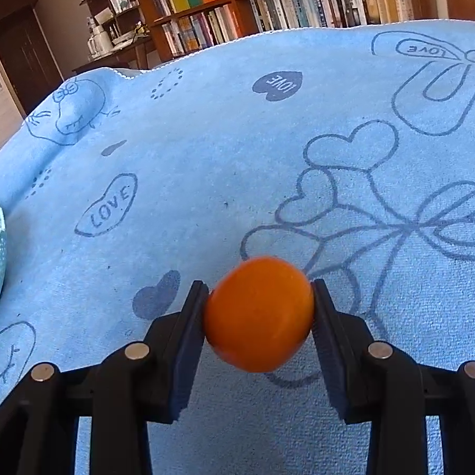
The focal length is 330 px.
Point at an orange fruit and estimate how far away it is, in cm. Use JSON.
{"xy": [259, 311], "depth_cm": 10.0}
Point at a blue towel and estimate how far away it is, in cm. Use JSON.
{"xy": [427, 168], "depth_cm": 20.2}
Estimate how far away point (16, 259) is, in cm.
26.2
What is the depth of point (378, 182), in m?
0.205
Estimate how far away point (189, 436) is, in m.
0.121
